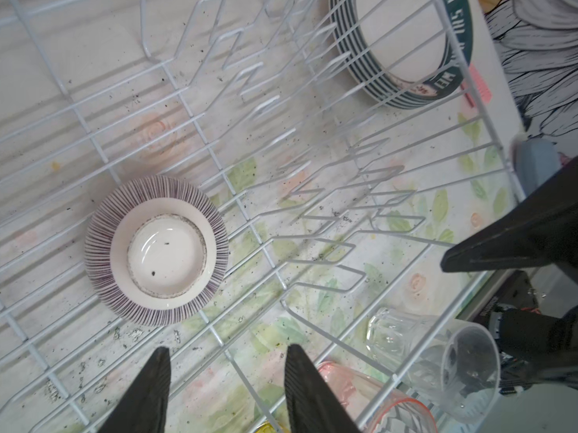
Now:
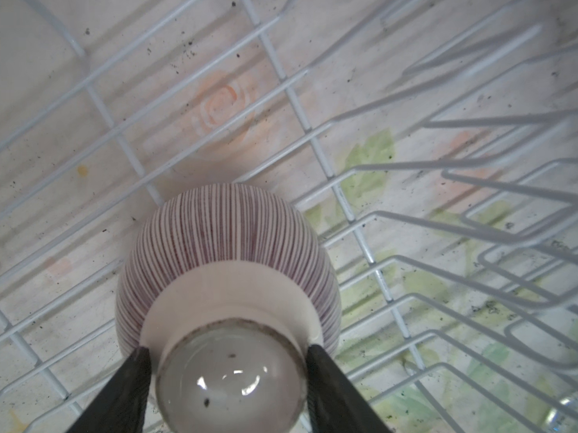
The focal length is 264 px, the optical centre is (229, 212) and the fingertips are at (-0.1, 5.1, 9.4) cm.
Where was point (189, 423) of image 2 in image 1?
[145, 280]
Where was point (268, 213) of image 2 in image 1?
[184, 182]
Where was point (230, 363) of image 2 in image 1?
[167, 248]
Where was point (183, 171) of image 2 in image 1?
[131, 170]
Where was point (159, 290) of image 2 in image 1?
[123, 215]
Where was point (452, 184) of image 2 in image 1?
[289, 183]
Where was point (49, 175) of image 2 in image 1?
[27, 166]
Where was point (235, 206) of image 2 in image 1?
[165, 178]
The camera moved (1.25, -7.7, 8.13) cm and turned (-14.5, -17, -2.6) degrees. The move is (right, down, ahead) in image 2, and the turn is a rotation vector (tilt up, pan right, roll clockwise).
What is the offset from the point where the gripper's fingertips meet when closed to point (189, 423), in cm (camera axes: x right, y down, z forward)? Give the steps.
Same point in image 1: (145, 280)
Lens distortion: small
Without the rotation = (145, 280) rotated by (14.5, 17, 2.6) degrees = (226, 208)
Shift in y = 208 - 423 = -215 px
Pixels from centre = 208 - 212 = -4 px
Depth = (focal length * move down - pixels from centre * move ahead) / shift = (264 * (-7.7) - (-4) * 8.13) / (-215) = (-2032.8 - (-32.52)) / (-215) = -2000.28 / (-215) = 9.3 cm
Right of the camera: about -1.4 cm
Down from the camera: about 6.9 cm
From the fingertips = (right, down, depth) - fingertips = (-1.4, 6.9, 9.3) - (-0.1, 5.1, 9.4) = (-1.3, 1.8, -0.1) cm
Is that point where the fingertips would close? maybe
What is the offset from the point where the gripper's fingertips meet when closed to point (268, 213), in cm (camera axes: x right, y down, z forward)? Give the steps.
Same point in image 1: (184, 182)
Lens distortion: small
Without the rotation = (184, 182) rotated by (14.5, 17, 2.6) degrees = (266, 110)
Shift in y = 110 - 213 = -103 px
Pixels from centre = 110 - 212 = -102 px
Depth = (focal length * move down - pixels from centre * move ahead) / shift = (264 * (-7.7) - (-102) * 8.13) / (-103) = (-2032.8 - (-829.26)) / (-103) = -1203.54 / (-103) = 11.7 cm
Right of the camera = (x - centre x) * depth / focal length = (268 - 229) * 11.7 / 264 = 1.7 cm
Down from the camera = (y - centre y) * depth / focal length = (213 - 212) * 11.7 / 264 = 0.0 cm
From the fingertips = (right, down, depth) - fingertips = (1.7, 0.0, 11.7) - (-0.1, 5.1, 9.4) = (1.8, -5.1, 2.3) cm
Is that point where the fingertips would close? no
